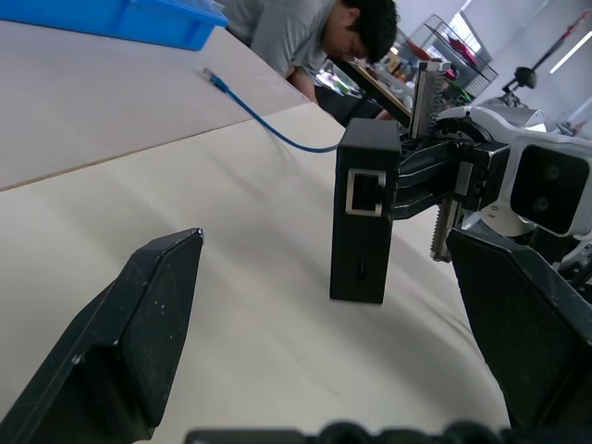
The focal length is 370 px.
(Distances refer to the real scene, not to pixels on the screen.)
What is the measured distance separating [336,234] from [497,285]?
0.180 ft

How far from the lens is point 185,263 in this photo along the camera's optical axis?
0.286ft

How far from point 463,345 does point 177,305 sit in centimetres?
34.8

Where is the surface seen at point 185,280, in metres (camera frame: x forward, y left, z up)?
(0.087, 0.027, -0.014)

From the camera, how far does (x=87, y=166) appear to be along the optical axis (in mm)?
238

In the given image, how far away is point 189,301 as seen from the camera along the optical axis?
0.090m

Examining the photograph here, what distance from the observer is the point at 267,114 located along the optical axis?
1.654ft

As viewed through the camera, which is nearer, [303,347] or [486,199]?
[486,199]

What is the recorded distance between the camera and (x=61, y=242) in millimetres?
189

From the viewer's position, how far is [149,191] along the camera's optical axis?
0.256 meters

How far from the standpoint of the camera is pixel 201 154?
12.99 inches

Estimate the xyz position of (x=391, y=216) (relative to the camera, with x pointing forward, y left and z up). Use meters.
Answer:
(0.118, -0.031, 0.002)

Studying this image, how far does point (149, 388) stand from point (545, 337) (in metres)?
0.073

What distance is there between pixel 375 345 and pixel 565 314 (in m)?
0.224

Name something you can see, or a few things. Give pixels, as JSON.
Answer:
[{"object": "person", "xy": [318, 32]}]

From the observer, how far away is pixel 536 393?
0.068 m

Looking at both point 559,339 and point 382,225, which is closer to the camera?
point 559,339

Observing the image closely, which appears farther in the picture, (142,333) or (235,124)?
(235,124)
